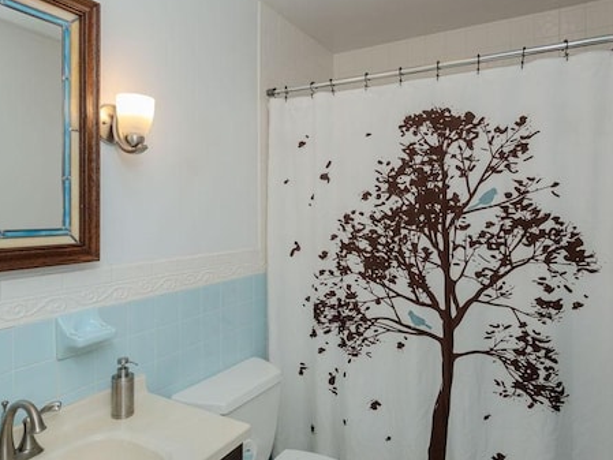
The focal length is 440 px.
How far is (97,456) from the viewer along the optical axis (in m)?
1.20

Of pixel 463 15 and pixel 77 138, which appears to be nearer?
pixel 77 138

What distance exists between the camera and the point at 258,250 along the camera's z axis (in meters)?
2.11

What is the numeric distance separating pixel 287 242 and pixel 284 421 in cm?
88

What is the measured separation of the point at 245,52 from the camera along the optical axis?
203 centimetres

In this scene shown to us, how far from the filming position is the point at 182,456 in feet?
3.66

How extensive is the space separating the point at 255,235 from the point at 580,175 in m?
1.36

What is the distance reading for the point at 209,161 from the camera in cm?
183

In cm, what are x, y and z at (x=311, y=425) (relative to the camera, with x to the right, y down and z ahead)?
(3, 94, 206)

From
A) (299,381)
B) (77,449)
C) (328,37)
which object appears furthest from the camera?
(328,37)

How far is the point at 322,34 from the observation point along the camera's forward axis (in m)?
2.48

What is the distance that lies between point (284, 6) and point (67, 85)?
4.05ft

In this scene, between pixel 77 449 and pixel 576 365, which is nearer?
pixel 77 449

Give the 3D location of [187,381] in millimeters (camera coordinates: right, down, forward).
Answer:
(-459, 590, 1677)

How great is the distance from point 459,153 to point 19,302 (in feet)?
5.09

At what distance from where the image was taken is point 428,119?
1775 mm

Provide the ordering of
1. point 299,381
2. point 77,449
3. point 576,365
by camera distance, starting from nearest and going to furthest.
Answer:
point 77,449 → point 576,365 → point 299,381

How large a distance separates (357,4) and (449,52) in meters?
0.64

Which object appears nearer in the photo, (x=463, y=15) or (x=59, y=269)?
(x=59, y=269)

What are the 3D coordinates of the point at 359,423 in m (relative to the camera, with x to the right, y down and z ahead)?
(0.24, 0.88, 1.92)

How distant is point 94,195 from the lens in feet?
4.42

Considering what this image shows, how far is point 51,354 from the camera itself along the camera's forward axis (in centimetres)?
127

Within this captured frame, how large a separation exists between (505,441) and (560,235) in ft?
2.70
